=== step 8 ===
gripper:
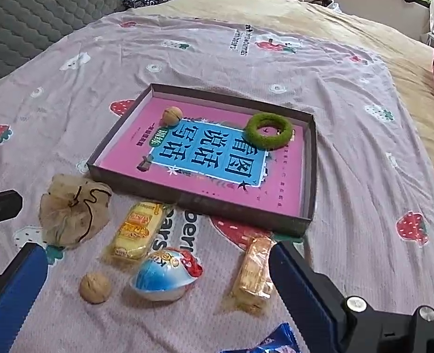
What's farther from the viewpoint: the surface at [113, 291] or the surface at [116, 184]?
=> surface at [116, 184]
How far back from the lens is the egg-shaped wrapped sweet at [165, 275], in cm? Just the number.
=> 24.3
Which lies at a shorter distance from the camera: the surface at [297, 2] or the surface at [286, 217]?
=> surface at [286, 217]
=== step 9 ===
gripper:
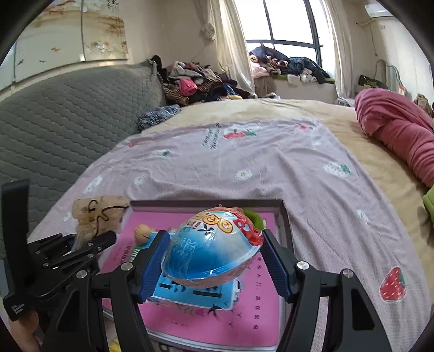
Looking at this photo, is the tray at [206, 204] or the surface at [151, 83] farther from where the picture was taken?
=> surface at [151, 83]
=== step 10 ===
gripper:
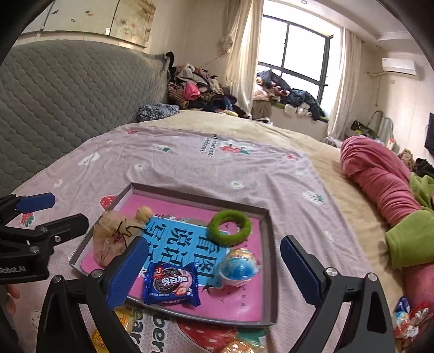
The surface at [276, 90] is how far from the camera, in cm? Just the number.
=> 222.1
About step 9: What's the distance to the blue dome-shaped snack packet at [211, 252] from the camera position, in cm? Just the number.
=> 8.3
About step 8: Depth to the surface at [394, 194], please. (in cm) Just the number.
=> 40.0
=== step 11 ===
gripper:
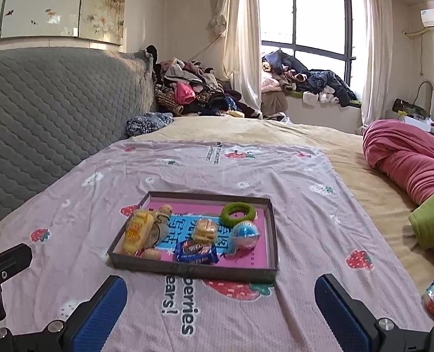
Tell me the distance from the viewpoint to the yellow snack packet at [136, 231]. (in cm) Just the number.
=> 39.4
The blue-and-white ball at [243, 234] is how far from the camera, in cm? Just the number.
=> 38.2
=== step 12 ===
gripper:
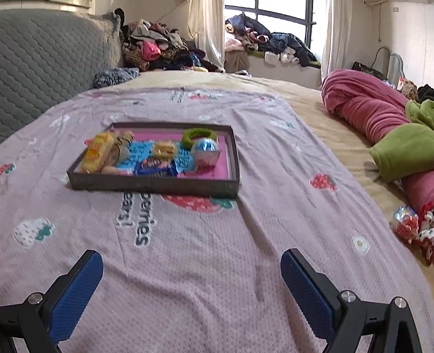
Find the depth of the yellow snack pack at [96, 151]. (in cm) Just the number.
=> 34.6
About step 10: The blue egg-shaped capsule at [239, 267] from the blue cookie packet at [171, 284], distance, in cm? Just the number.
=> 8.9
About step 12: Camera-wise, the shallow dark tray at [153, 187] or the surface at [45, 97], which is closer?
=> shallow dark tray at [153, 187]
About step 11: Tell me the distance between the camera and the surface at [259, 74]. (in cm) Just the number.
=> 246.2
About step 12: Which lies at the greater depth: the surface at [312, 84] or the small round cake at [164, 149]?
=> surface at [312, 84]
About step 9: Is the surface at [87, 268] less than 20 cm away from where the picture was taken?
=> yes
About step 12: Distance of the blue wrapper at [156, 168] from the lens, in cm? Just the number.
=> 34.8
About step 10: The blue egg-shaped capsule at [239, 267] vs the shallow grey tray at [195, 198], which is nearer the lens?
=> blue egg-shaped capsule
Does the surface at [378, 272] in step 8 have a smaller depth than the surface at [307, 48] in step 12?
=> yes
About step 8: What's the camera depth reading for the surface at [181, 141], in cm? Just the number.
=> 45.1
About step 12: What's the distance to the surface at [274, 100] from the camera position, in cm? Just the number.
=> 88.2
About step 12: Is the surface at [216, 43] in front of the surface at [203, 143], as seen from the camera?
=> no
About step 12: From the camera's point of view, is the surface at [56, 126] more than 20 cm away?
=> yes
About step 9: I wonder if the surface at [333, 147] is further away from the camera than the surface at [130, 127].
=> no
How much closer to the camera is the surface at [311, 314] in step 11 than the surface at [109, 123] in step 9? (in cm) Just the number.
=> 51.6
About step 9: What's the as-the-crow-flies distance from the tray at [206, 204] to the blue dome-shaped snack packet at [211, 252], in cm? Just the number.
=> 21.0
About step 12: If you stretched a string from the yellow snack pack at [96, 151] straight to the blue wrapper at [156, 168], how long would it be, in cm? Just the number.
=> 12.1
